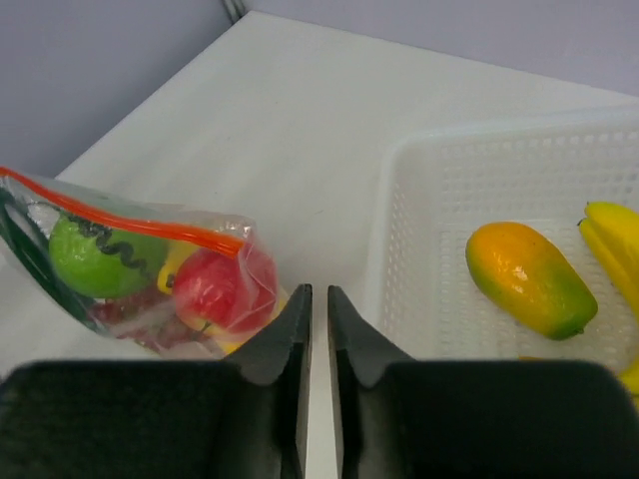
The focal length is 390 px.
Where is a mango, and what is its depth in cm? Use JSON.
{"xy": [529, 279], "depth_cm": 29.4}
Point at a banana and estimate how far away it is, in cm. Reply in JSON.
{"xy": [614, 235], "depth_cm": 29.9}
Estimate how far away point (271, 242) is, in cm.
46.4
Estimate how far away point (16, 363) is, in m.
0.475
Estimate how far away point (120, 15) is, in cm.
67.1
